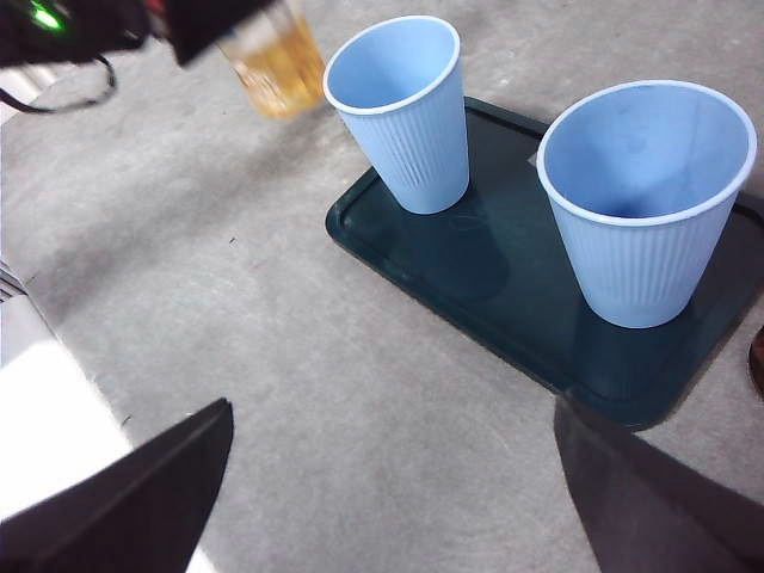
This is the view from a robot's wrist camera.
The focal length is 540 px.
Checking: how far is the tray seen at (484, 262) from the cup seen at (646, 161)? From the tray seen at (484, 262) to the cup seen at (646, 161) it is 4.4 inches.
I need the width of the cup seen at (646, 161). The true width of the cup seen at (646, 161) is 3.3 inches.
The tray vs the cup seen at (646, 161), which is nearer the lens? Comparing the tray with the cup seen at (646, 161), the nearer to the camera is the cup.
